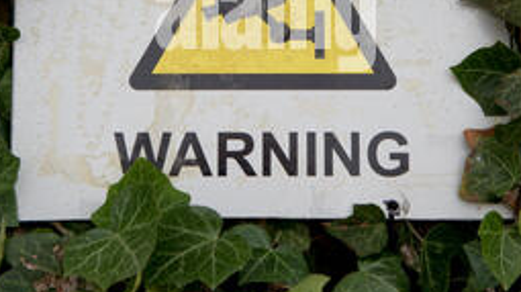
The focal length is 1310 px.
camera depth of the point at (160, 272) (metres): 0.759
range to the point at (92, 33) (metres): 0.790
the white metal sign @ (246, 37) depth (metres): 0.781
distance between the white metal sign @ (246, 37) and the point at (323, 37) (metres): 0.046
